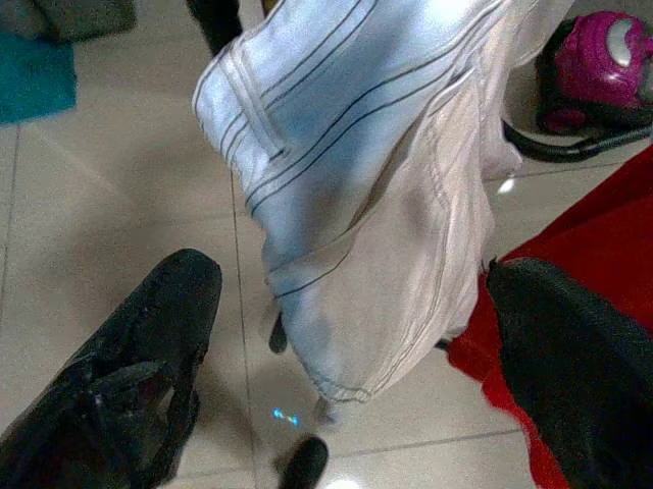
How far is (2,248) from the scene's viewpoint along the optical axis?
0.92m

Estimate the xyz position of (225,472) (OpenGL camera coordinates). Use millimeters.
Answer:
(-191, -436, -774)

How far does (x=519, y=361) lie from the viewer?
0.291 feet

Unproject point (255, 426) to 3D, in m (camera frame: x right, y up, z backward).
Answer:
(-0.139, -0.358, -0.794)

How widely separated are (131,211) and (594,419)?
0.98 meters

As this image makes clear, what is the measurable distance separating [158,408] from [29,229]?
1.07 m

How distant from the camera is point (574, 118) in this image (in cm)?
87.9

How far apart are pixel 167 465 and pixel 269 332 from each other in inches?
31.14

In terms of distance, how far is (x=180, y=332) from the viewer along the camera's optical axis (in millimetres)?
76

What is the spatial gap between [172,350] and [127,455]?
1.7cm

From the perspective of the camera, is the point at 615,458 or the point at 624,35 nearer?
the point at 615,458

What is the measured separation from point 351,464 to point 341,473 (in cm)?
2.5

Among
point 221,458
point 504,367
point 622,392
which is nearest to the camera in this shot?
point 622,392

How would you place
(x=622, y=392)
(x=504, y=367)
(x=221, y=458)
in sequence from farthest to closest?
(x=221, y=458), (x=504, y=367), (x=622, y=392)

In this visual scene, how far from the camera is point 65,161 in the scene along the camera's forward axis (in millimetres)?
956

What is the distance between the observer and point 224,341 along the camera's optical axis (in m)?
0.84

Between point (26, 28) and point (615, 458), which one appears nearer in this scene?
point (615, 458)

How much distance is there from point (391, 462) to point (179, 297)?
82.0cm

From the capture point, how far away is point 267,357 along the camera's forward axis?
0.83 m

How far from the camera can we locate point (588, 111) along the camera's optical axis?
2.824ft

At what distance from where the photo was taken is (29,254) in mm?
911

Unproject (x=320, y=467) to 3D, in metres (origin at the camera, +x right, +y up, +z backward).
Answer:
(-0.013, -0.421, -0.765)

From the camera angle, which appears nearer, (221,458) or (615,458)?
(615,458)
